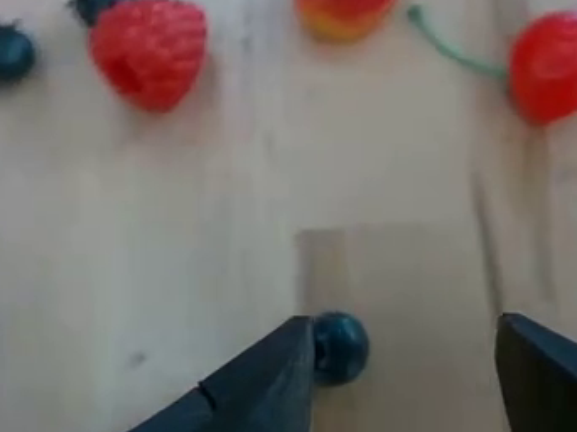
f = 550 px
Distance from the jaw tips to the cherry at x=562, y=66 along the approach axis (centimetres)?
Answer: 3.6
Distance from the jaw tips to the small dark berry at x=339, y=348 along the approach axis (centimetres)?
Answer: 0.6
Distance from the jaw tips to the raspberry at x=149, y=49 along the approach axis (centimetres)?
Answer: 2.6
Gripper needs to face the raspberry at x=149, y=49. What's the shift across and up/down (centimetres)? Positive means left and down.
Answer: (5.5, -5.5)
Across and up/down, how far is the cherry at x=562, y=66 from where the TCP is pointing (centimetres)? Count left and down as positive.
Answer: (-3.4, -5.1)
From the jaws, how far left or right is the small dark berry at x=339, y=348 (centimetres)? Use signs: + is left.
Answer: 1.6
